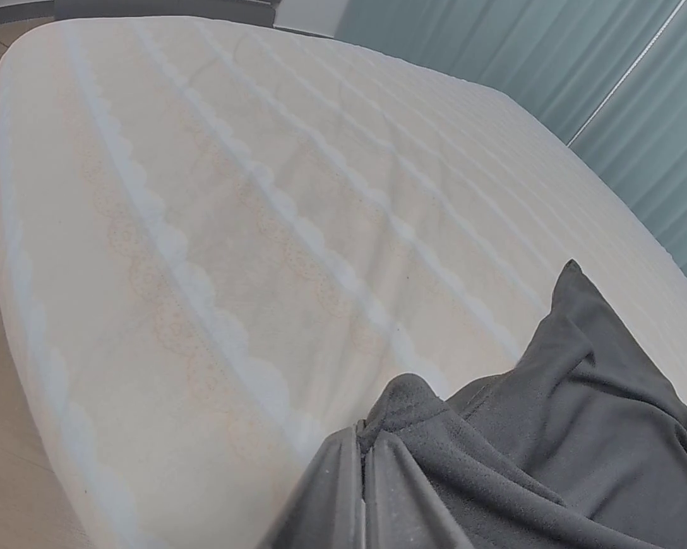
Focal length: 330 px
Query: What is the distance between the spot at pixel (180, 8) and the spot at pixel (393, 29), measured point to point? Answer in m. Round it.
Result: About 1.17 m.
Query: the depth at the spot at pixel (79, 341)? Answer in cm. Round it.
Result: About 12 cm.
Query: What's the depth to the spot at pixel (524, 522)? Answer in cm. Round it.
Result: About 11 cm.
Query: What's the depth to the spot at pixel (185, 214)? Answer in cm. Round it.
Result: About 17 cm.
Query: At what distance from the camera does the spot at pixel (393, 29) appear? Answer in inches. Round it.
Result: About 64 in.
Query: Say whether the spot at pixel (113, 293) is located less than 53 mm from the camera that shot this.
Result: No.
